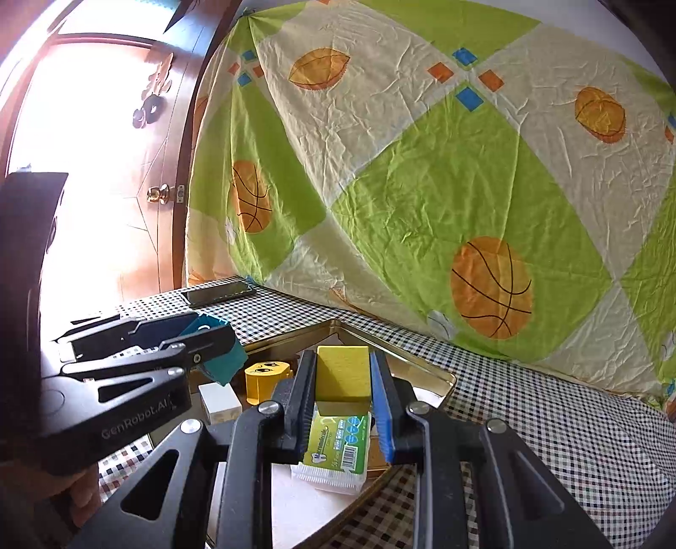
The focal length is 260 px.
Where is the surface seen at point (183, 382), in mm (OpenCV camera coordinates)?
(-65, 38, 88)

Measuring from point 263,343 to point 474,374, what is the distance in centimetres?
32.0

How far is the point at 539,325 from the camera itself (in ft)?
1.10

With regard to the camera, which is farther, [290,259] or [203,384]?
[290,259]

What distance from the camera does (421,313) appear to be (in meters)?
0.45

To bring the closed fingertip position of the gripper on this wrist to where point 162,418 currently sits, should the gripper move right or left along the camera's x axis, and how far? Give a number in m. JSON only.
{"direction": "left", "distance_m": 0.070}

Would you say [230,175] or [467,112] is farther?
[230,175]

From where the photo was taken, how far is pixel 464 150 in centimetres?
33.3

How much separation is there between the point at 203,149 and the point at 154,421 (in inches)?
27.34

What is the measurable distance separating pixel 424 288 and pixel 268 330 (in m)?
0.27

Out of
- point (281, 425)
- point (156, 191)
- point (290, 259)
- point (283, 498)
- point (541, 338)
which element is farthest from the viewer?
point (156, 191)

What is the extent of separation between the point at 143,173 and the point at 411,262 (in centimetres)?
97.1

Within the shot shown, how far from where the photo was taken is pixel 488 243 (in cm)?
35.3

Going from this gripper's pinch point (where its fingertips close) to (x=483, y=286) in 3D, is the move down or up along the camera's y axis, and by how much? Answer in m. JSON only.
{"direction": "up", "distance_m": 0.043}

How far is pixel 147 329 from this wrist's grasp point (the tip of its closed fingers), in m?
0.13

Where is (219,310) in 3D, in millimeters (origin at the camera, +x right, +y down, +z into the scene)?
(-226, 37, 448)

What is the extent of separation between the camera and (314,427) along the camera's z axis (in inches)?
7.09

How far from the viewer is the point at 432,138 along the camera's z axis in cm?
34.8

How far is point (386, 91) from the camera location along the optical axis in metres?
0.35

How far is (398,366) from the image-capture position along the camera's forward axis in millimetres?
310

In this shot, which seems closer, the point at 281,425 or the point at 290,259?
the point at 281,425

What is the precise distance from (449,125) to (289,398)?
1.432ft

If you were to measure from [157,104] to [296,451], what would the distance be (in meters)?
1.14

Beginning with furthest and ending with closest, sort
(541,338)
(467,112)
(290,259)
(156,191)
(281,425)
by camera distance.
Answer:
(156,191), (290,259), (541,338), (467,112), (281,425)

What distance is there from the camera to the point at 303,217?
19.80 inches

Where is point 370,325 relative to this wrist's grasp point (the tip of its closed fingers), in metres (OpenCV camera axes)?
(0.054, 0.029, 0.356)

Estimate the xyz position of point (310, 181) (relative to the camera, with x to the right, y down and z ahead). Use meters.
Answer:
(-0.061, -0.218, 0.483)
